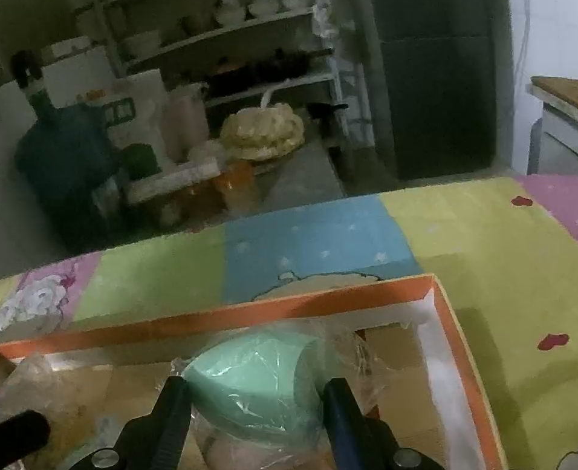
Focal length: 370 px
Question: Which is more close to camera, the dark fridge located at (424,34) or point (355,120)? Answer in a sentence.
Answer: Of the dark fridge located at (424,34) and point (355,120), nearest the camera position is the dark fridge located at (424,34).

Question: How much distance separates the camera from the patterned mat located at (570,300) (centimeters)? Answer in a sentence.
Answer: The estimated depth of the patterned mat located at (570,300) from the camera is 16.9 cm.

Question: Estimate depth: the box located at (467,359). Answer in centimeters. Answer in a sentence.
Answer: The box located at (467,359) lies at roughly 12.8 cm from the camera.

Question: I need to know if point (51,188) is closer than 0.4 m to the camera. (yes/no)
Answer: No

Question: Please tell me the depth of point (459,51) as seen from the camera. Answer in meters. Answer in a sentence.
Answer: From the lens, point (459,51) is about 1.435 m away.

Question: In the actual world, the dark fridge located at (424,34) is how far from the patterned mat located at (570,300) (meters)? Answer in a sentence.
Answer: From the dark fridge located at (424,34) to the patterned mat located at (570,300) it is 1.582 m.

